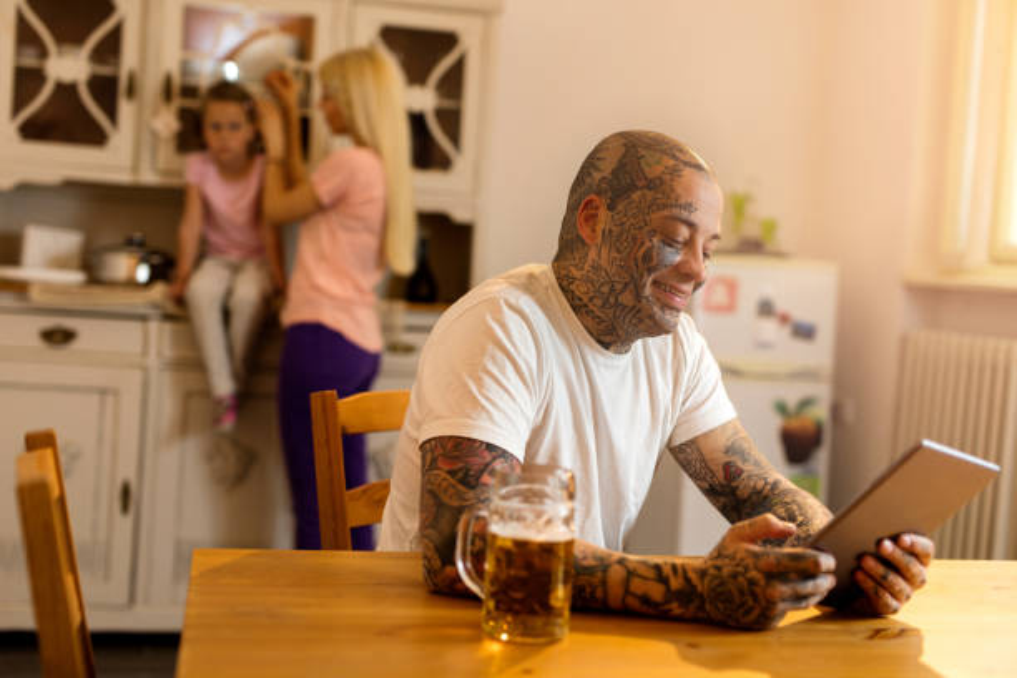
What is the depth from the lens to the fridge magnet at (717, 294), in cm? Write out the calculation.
Edge pixels: (719, 275), (719, 314)
Physical size across the line of sight ~ 11.5 cm
Size in pixels = 314 - 275 = 39 px
Focal length ~ 1020 px
Distance from the camera = focal length * physical size / size in pixels = 1020 * 11.5 / 39 = 300.8 cm
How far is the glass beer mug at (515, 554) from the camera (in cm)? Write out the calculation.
Edge pixels: (517, 465), (516, 643)
Physical size across the line of sight ~ 15.3 cm
Size in pixels = sqrt((517 - 516)**2 + (643 - 465)**2) = 178 px
Distance from the camera = focal length * physical size / size in pixels = 1020 * 15.3 / 178 = 87.7 cm
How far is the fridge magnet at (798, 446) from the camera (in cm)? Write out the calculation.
Edge pixels: (800, 398), (816, 496)
Physical size across the line of sight ~ 30.0 cm
Size in pixels = sqrt((816 - 800)**2 + (496 - 398)**2) = 99 px
Distance from the camera = focal length * physical size / size in pixels = 1020 * 30.0 / 99 = 309.1 cm
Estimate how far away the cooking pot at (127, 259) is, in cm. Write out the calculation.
Edge pixels: (89, 260), (174, 260)
Physical size across the line of sight ~ 23.7 cm
Size in pixels = 174 - 89 = 85 px
Distance from the camera = focal length * physical size / size in pixels = 1020 * 23.7 / 85 = 284.4 cm
